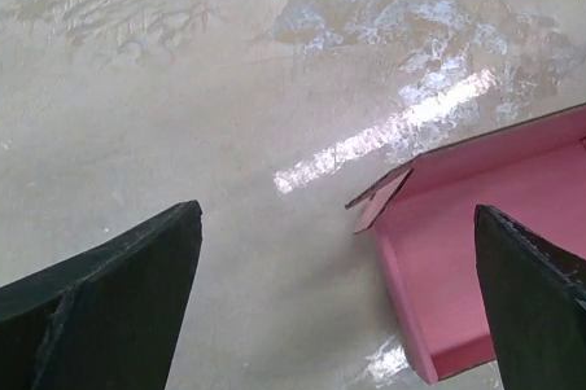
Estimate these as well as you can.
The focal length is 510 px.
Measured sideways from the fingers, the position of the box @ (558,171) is 0.110 m to the right.
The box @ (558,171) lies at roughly 0.261 m from the camera.
